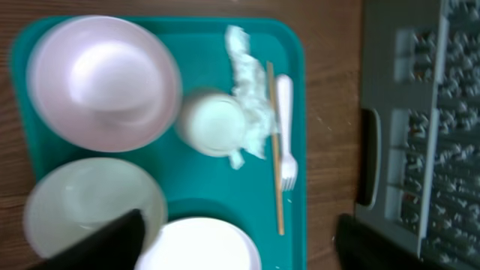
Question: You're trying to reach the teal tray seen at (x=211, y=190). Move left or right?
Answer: Left.

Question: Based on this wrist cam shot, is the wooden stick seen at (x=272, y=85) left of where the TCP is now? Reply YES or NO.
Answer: NO.

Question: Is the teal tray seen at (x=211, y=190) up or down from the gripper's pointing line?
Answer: Down.

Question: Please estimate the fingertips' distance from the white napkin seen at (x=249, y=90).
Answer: Roughly 20.6 centimeters.

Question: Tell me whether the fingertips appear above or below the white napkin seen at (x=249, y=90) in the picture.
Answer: Below.

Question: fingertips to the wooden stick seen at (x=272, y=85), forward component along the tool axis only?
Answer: Roughly 23.2 centimeters.

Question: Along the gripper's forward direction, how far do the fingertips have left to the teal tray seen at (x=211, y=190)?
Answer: Roughly 17.8 centimeters.

